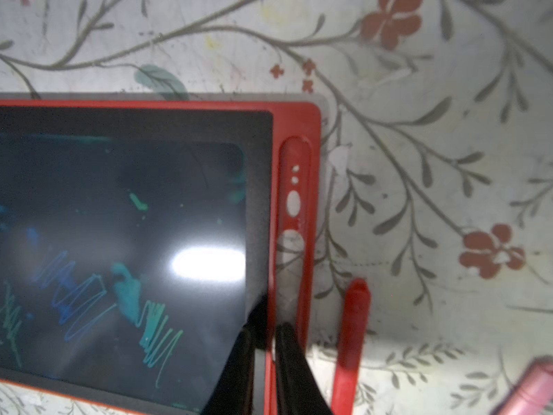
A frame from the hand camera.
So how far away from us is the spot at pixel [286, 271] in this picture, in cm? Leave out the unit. 9.1
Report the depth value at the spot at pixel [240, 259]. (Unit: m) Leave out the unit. 0.089
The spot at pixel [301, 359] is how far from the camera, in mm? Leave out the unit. 76
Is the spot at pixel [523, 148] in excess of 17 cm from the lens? no
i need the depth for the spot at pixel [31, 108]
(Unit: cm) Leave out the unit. 8.5
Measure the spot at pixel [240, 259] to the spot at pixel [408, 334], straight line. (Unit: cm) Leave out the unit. 6.9
